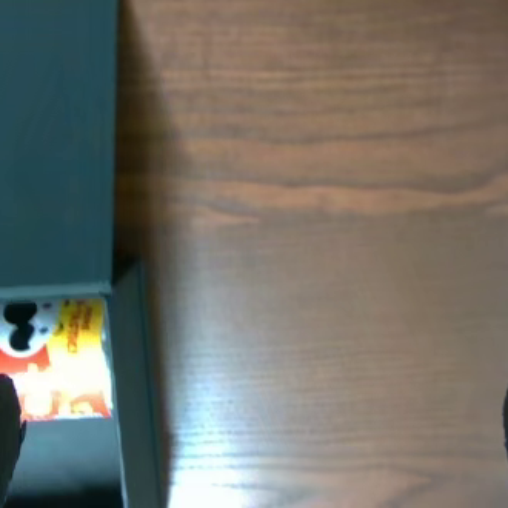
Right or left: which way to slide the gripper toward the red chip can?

Left.

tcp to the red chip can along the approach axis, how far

11.8 cm.

